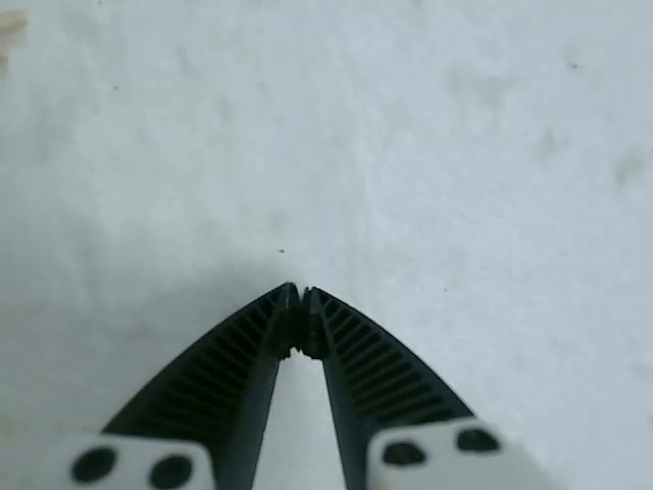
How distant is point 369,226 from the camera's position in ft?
0.448

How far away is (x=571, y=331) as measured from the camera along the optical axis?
0.147 m

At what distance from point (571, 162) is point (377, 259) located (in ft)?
0.234

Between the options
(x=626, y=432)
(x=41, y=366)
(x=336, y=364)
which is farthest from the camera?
(x=626, y=432)

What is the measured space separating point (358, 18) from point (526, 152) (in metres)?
0.066

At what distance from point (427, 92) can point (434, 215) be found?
37 millimetres

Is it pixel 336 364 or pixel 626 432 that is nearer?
pixel 336 364

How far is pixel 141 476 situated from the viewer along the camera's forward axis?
0.069 meters

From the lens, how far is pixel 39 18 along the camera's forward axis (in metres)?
0.121

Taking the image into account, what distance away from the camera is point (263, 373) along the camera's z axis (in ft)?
0.333

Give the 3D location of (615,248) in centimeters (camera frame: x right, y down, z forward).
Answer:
(9.6, 0.3, 15.1)

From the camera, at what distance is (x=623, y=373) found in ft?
0.493

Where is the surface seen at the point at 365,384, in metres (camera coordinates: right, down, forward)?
(0.009, 0.029, 0.092)

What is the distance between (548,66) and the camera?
0.484 feet

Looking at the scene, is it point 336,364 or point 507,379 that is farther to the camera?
point 507,379

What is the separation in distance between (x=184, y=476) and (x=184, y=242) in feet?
0.222

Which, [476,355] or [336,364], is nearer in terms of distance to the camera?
[336,364]

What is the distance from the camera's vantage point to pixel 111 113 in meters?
0.124

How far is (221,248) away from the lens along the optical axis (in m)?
0.129

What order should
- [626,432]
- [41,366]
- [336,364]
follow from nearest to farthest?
[336,364], [41,366], [626,432]

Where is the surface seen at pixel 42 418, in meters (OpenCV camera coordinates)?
(-0.072, 0.047, 0.120)

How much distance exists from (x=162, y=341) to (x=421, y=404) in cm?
7.3
